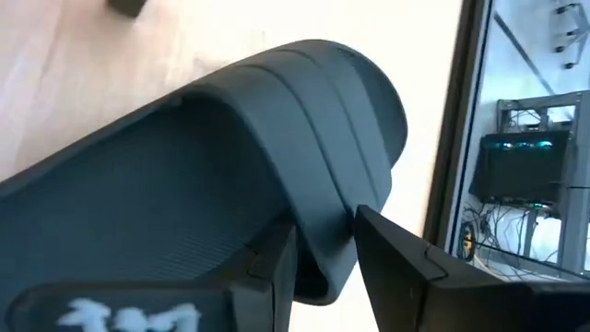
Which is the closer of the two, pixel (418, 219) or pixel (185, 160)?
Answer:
Pixel (185, 160)
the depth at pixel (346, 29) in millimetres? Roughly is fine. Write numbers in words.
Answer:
One hundred ninety-seven millimetres
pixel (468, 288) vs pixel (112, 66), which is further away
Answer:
Pixel (112, 66)
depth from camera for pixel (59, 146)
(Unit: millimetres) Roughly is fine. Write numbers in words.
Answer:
One hundred fifteen millimetres
